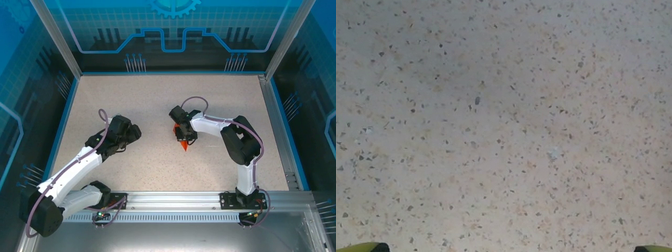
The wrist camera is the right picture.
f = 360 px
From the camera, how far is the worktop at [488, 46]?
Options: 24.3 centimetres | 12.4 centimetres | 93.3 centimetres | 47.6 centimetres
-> 24.3 centimetres
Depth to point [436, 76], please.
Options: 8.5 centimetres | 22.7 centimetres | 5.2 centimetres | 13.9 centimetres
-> 22.7 centimetres
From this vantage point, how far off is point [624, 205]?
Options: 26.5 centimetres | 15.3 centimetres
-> 26.5 centimetres
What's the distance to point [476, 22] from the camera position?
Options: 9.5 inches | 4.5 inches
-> 9.5 inches
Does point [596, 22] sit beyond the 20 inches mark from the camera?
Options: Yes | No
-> No
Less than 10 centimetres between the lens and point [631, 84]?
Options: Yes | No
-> No
